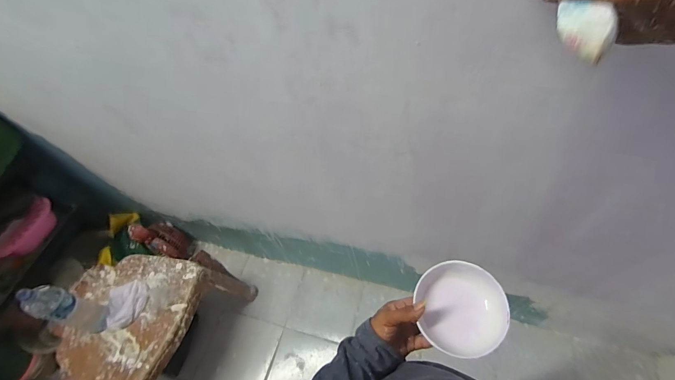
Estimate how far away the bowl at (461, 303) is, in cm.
52.6
